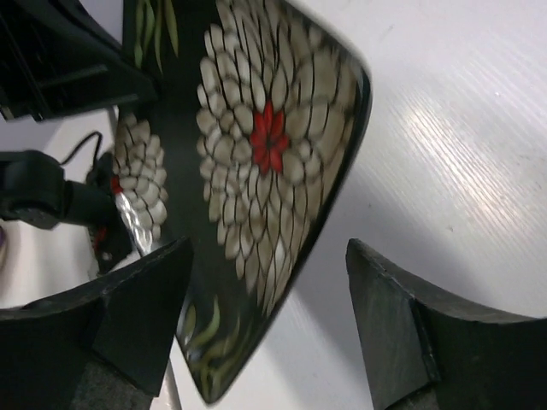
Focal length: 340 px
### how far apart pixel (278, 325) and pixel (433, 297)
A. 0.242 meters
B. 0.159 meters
A. 0.242 meters

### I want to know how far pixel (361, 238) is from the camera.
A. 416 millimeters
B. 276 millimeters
B. 276 millimeters

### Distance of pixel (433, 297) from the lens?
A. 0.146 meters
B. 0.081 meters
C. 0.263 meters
B. 0.081 meters

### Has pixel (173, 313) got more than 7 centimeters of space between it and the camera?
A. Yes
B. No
A. Yes

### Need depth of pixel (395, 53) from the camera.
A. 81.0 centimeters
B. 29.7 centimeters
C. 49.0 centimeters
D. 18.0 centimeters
B. 29.7 centimeters

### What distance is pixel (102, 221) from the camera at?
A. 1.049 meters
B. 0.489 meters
B. 0.489 meters

